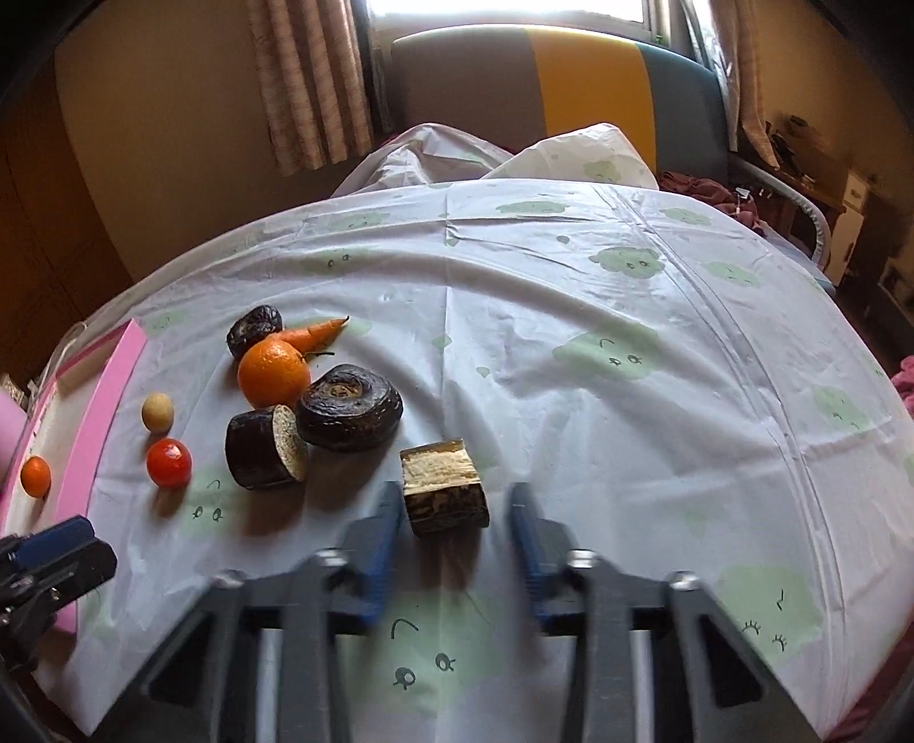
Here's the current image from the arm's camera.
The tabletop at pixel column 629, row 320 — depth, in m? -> 0.193 m
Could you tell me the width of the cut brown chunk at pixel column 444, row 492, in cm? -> 2.4 cm
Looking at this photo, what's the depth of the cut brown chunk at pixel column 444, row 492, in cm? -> 10.7 cm
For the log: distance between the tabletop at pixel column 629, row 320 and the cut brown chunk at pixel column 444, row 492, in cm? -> 16.0 cm
